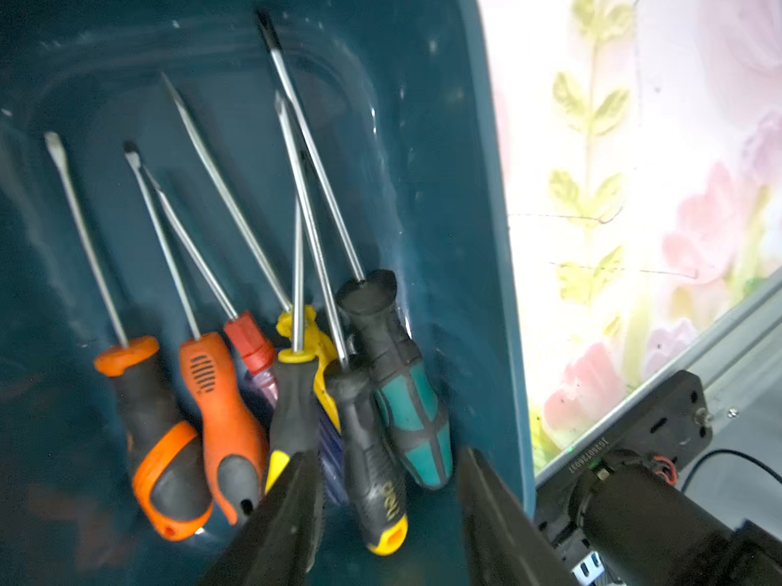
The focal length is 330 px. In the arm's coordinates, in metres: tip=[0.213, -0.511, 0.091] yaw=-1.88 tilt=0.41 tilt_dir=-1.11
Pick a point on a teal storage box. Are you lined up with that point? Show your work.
Teal storage box: at (34, 63)
Spot straight below the gripper: (356, 394)
Error right in the picture ≈ -0.098 m
Error up in the picture ≈ 0.113 m
Picture right, in the arm's axes = (cos(yaw), sin(yaw)) = (cos(-1.88), sin(-1.88)) = (-0.304, -0.953)
Picture up, in the arm's axes = (-sin(yaw), cos(yaw)) = (0.953, -0.304)
Move = error right * picture right + error up * picture up = -0.098 * (-0.304, -0.953) + 0.113 * (0.953, -0.304) = (0.137, 0.059) m
Target = tip + move = (0.213, -0.511) + (0.137, 0.059) = (0.350, -0.452) m
Distance to move = sqrt(0.137^2 + 0.059^2) = 0.149 m
Lined up (within 0.02 m)? 0.149 >= 0.02, so no
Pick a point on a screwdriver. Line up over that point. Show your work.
Screwdriver: at (166, 475)
Spot straight below the gripper: (356, 394)
Error right in the picture ≈ -0.074 m
Error up in the picture ≈ -0.026 m
Picture right, in the arm's axes = (cos(yaw), sin(yaw)) = (cos(-1.88), sin(-1.88)) = (-0.304, -0.953)
Picture up, in the arm's axes = (-sin(yaw), cos(yaw)) = (0.953, -0.304)
Move = error right * picture right + error up * picture up = -0.074 * (-0.304, -0.953) + (-0.026) * (0.953, -0.304) = (-0.002, 0.078) m
Target = tip + move = (0.213, -0.511) + (-0.002, 0.078) = (0.211, -0.433) m
Distance to move = sqrt((-0.002)^2 + 0.078^2) = 0.078 m
Lined up before the move (within 0.02 m)? 0.078 >= 0.02, so no
